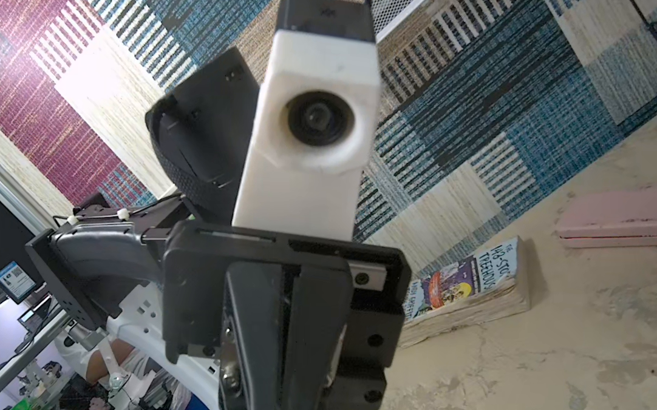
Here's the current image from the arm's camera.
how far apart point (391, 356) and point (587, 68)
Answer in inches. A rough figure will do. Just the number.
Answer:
28
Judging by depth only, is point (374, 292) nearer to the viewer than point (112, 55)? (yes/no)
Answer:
Yes
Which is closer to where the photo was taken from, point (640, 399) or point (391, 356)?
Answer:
point (391, 356)
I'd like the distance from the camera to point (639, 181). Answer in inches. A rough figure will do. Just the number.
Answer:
23
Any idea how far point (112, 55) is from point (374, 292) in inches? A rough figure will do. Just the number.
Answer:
27
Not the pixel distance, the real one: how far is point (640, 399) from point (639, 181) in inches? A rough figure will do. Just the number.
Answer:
12
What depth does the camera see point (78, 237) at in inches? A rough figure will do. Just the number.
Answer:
13
